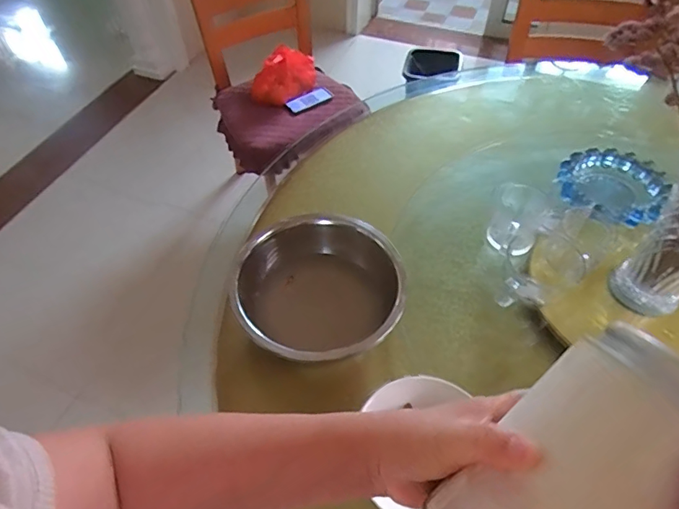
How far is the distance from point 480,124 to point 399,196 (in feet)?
0.93

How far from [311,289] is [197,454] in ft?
1.57

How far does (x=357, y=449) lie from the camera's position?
31.1 centimetres

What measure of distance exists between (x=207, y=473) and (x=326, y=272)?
0.48 metres

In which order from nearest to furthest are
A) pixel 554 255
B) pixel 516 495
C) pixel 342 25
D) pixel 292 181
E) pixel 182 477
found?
pixel 516 495 → pixel 182 477 → pixel 554 255 → pixel 292 181 → pixel 342 25

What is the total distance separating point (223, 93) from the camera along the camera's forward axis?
1.69 m

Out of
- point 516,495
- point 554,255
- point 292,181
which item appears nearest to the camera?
point 516,495

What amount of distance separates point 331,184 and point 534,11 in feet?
3.21

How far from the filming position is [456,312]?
78.1cm

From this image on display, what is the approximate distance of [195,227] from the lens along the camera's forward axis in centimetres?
181.9

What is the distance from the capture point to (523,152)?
3.369 feet

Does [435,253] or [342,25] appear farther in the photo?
[342,25]

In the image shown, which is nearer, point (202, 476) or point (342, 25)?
point (202, 476)

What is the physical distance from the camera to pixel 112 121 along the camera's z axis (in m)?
2.48

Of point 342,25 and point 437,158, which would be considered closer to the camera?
point 437,158

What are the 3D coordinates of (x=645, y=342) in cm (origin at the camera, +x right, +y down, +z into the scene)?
(16.1, 4.7, 26.6)

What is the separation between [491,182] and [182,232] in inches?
49.84

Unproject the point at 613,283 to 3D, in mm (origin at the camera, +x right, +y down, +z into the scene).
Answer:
(429, 45, 784)

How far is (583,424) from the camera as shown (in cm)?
25.0

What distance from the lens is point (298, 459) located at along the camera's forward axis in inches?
12.43

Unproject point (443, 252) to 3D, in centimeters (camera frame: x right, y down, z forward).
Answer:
(18.7, -0.3, 87.5)

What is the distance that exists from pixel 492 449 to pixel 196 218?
1727 mm

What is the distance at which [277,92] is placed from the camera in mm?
1602
